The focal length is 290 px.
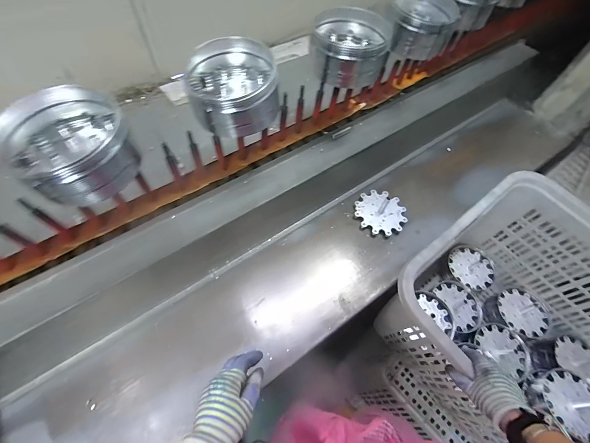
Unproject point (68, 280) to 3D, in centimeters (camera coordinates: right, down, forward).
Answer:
(-44.5, 11.7, 56.5)

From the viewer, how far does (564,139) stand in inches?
50.57

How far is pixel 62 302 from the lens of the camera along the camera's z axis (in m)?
0.56

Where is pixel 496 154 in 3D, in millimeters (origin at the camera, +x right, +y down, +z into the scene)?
(751, -248, 1082)

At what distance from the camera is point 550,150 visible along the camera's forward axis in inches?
46.83

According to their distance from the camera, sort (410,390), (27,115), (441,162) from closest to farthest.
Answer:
(27,115), (410,390), (441,162)

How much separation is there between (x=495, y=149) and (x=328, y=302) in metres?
0.91

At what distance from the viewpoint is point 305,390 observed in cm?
135.2

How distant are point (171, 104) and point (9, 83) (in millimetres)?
332

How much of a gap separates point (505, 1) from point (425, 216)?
2.231 ft

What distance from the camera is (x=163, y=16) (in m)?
0.73

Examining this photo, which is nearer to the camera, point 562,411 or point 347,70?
point 347,70

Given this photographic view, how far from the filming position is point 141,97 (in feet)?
2.62

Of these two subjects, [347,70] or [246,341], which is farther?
[246,341]

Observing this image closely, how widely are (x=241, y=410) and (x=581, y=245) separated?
1.05 m

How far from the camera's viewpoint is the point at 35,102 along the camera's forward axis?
1.273 ft

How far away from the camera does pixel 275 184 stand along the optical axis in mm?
724

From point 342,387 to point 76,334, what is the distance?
1.03 m

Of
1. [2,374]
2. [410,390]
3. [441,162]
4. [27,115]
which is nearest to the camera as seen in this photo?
[27,115]

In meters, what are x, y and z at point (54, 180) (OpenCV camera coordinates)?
(-0.343, -0.058, 0.408)

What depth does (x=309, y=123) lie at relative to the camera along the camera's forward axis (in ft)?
2.46

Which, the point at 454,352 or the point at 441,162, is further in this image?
the point at 441,162

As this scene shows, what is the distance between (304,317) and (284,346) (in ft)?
0.27
